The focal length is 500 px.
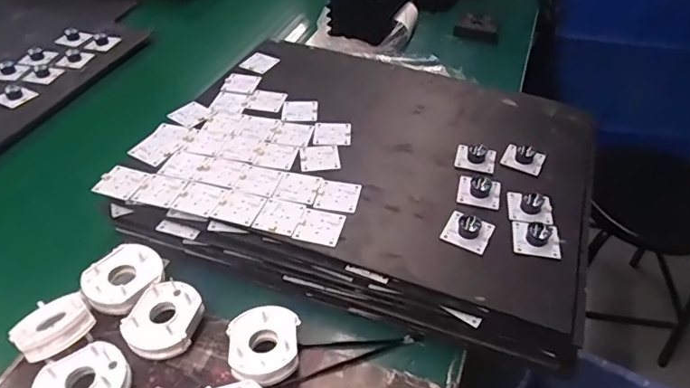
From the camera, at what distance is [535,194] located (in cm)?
51.6

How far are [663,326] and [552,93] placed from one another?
1272mm

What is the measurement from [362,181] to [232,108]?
20.8 cm

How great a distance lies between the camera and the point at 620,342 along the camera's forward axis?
4.072ft

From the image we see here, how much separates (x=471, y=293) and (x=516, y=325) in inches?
1.85

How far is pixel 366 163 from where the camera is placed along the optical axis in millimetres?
576

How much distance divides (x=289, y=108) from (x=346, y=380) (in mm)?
346

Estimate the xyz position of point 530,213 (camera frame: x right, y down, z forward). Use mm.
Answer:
(191, 20, 507)

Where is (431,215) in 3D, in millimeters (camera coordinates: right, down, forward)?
(90, 22, 519)

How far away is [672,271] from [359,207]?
100.0 centimetres

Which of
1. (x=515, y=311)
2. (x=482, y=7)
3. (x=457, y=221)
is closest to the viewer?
(x=515, y=311)

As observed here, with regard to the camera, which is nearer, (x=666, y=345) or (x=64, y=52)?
(x=64, y=52)

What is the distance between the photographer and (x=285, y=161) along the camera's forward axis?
573mm

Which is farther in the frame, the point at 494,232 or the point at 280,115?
the point at 280,115

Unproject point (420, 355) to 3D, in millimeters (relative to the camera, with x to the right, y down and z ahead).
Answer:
(73, 154, 477)

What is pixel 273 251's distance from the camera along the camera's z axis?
50.1cm

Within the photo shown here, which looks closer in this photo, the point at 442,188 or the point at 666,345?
the point at 442,188

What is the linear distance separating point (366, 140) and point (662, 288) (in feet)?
3.898

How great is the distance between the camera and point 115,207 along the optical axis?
550mm

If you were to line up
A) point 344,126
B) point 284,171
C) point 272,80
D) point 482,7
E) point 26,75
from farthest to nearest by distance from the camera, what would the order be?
point 482,7 → point 26,75 → point 272,80 → point 344,126 → point 284,171

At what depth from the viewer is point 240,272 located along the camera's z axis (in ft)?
1.759

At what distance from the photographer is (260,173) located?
22.06 inches

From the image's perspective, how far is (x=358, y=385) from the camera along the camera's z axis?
45.2cm
